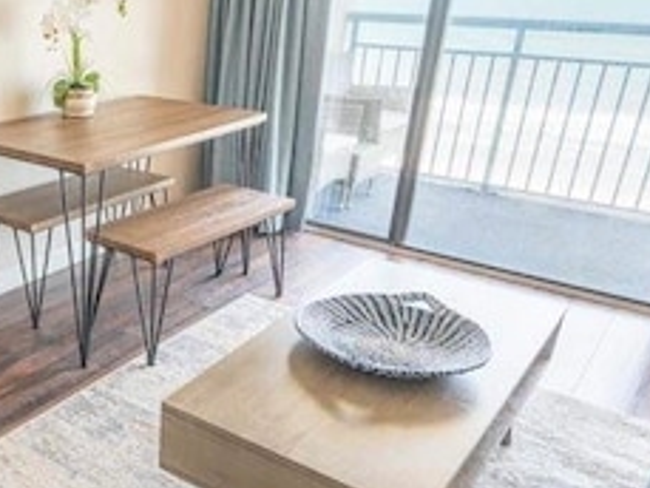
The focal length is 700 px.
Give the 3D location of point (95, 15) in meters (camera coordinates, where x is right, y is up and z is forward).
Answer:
(-1.03, 1.03, 3.00)

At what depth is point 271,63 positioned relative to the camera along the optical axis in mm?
3631

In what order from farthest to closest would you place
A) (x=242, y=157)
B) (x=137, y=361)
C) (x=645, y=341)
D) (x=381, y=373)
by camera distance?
(x=242, y=157) → (x=645, y=341) → (x=137, y=361) → (x=381, y=373)

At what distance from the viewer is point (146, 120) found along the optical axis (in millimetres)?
2816

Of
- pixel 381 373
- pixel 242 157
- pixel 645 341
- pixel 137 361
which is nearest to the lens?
pixel 381 373

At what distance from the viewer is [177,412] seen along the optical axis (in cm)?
154

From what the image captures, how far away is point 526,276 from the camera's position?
12.1 ft

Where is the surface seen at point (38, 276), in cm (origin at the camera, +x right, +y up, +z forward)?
(-129, -14, 293)

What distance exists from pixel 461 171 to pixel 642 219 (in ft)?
2.93

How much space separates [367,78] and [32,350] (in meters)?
2.45

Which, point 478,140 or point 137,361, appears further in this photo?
point 478,140

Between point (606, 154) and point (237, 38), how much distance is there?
2.06 m

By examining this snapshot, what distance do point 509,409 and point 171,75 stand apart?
2.49 m

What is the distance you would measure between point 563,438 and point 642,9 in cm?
221

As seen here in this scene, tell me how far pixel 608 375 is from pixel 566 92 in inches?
75.1

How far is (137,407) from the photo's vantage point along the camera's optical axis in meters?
2.19

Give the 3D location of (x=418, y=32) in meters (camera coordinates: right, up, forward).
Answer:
(0.35, 1.00, 3.71)

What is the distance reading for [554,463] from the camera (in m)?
2.31

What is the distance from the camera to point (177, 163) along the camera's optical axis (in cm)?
381

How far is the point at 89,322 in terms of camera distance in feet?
7.83

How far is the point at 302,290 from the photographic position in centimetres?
327

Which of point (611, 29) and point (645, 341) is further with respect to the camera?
point (611, 29)
